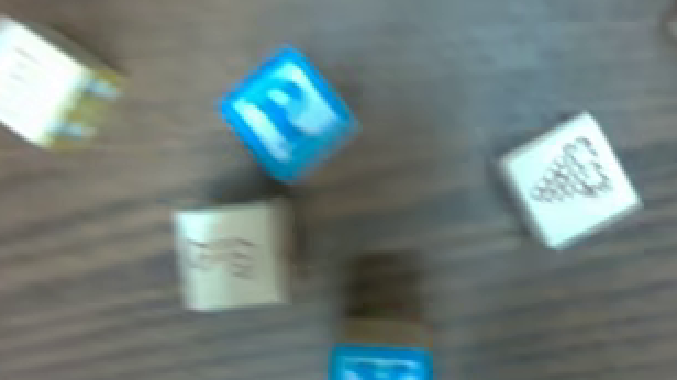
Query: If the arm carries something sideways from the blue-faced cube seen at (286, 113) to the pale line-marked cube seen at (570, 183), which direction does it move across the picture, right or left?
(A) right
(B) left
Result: A
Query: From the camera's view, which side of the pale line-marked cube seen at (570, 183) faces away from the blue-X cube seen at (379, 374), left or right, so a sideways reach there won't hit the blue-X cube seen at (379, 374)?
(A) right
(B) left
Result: A
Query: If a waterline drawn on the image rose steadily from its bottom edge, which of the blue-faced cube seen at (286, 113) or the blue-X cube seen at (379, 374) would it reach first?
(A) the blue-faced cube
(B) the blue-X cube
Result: B
